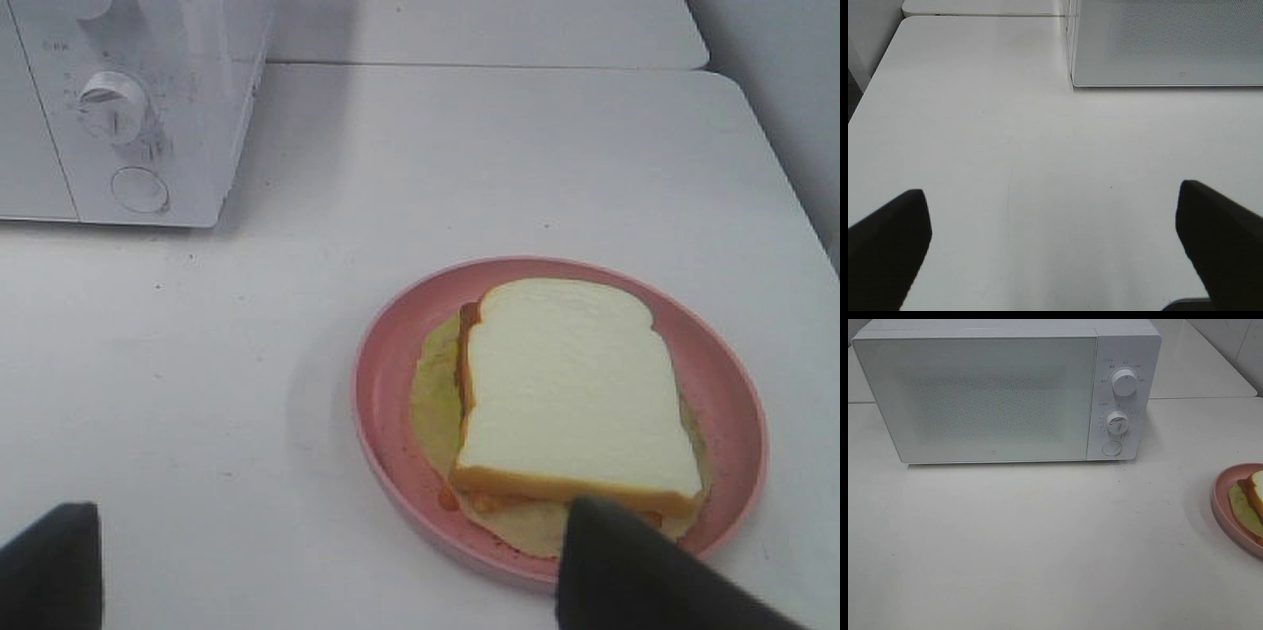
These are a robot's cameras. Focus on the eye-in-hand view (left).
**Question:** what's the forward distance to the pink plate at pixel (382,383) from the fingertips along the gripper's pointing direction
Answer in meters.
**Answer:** 0.307m

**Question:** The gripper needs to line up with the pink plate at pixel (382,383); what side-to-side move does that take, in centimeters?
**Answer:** right: 3.5cm

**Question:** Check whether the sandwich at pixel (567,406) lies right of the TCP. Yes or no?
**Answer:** yes

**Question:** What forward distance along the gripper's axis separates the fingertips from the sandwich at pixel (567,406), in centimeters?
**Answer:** 25.1cm

